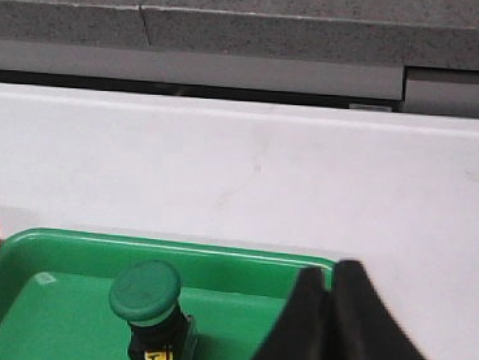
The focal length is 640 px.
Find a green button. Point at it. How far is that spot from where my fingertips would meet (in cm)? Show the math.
Where the fingertips would meet: at (340, 313), depth ~ 11.7 cm
Green button: at (144, 290), depth ~ 34.7 cm
Ahead = object depth - fingertip depth = 34.7 - 11.7 = 23.0 cm
Right of the fingertips ~ -10.0 cm
Down from the fingertips ~ 5.0 cm
Total distance = sqrt(ahead**2 + right**2 + down**2) = sqrt(23.0**2 + (-10.0)**2 + 5.0**2) = 25.6 cm
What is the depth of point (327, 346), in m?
0.086
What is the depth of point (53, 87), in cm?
61.9
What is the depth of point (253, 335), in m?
0.413
